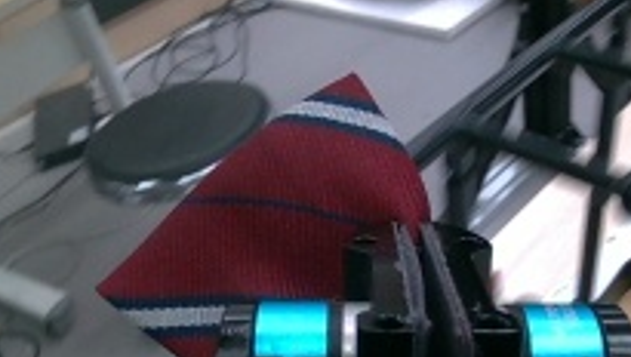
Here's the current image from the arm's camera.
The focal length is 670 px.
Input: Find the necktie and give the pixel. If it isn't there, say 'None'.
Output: (x=290, y=210)
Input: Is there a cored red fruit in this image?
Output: no
